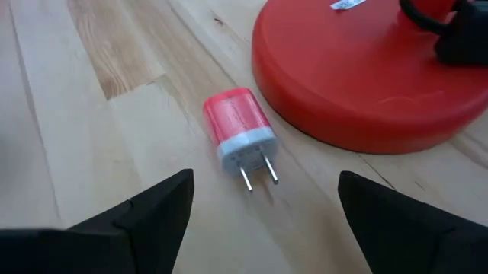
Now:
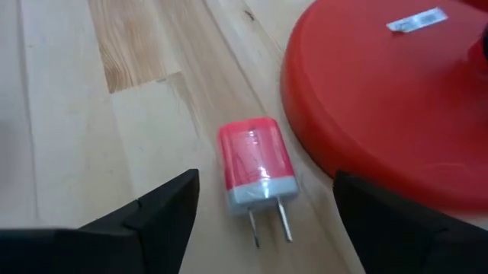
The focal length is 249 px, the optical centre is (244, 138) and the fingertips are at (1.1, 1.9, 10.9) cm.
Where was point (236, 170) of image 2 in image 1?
[221, 130]
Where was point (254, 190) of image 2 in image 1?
[237, 141]
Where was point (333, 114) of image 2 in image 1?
[296, 77]
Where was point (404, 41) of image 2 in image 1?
[346, 16]
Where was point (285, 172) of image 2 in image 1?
[262, 124]
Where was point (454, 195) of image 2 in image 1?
[406, 122]
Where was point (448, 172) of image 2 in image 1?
[398, 105]
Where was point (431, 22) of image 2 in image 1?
[363, 0]
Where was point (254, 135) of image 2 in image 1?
[232, 102]
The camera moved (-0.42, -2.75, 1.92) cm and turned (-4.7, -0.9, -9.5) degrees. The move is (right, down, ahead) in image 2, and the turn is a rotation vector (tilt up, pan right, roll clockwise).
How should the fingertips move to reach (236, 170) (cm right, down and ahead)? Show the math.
In image 1: (221, 130)
Lens distortion: small
Without the rotation = (221, 130) rotated by (4.7, 0.9, 9.5) degrees = (228, 106)
Parallax in y = 106 − 170 = -64 px
Pixels from centre = 106 − 138 = -32 px
Depth = (focal length × move down − pixels from centre × move ahead) ÷ parallax = (249 × (-2.75) − (-32) × 1.92) ÷ (-64) = (-684.75 − (-61.44)) ÷ (-64) = -623.31 ÷ (-64) = 9.7 cm
Right of the camera = (x − centre x) × depth ÷ focal length = (236 − 244) × 9.7 ÷ 249 = -0.3 cm
Down from the camera = (y − centre y) × depth ÷ focal length = (170 − 138) × 9.7 ÷ 249 = 1.2 cm
Offset = (right, down, depth) − fingertips = (-0.3, 1.2, 9.7) − (1.1, 1.9, 10.9) = (-1.4, -0.7, -1.2) cm
Is that point where the fingertips would close? yes
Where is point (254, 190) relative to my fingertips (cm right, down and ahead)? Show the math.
In image 1: (237, 141)
Lens distortion: small
Without the rotation = (237, 141) rotated by (4.7, 0.9, 9.5) degrees = (242, 120)
Parallax in y = 120 − 190 = -70 px
Pixels from centre = 120 − 138 = -18 px
Depth = (focal length × move down − pixels from centre × move ahead) ÷ parallax = (249 × (-2.75) − (-18) × 1.92) ÷ (-70) = (-684.75 − (-34.56)) ÷ (-70) = -650.19 ÷ (-70) = 9.3 cm
Right of the camera = (x − centre x) × depth ÷ focal length = (254 − 244) × 9.3 ÷ 249 = 0.4 cm
Down from the camera = (y − centre y) × depth ÷ focal length = (190 − 138) × 9.3 ÷ 249 = 1.9 cm
Offset = (right, down, depth) − fingertips = (0.4, 1.9, 9.3) − (1.1, 1.9, 10.9) = (-0.7, 0.0, -1.6) cm
Is that point where the fingertips would close? yes
